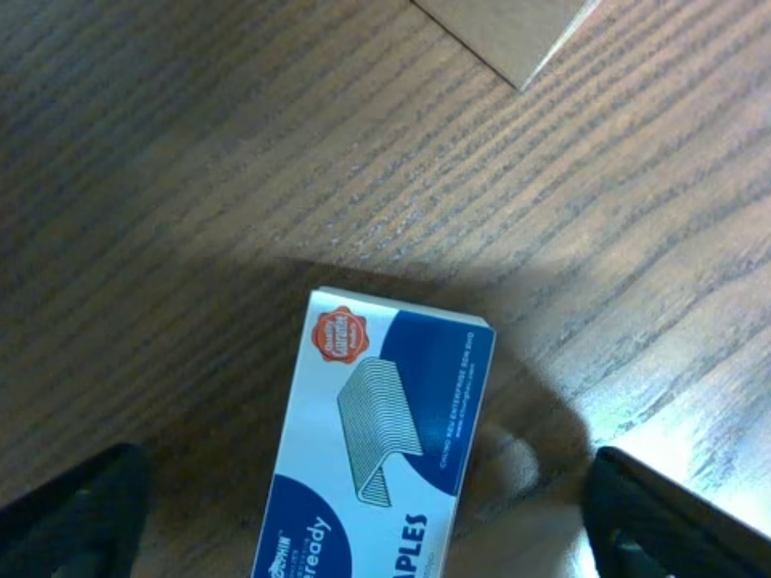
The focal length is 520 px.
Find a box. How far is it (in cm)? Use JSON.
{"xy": [392, 368], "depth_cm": 8.2}
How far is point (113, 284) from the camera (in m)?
0.097
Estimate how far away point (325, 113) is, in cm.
9.8
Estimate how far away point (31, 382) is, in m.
0.097
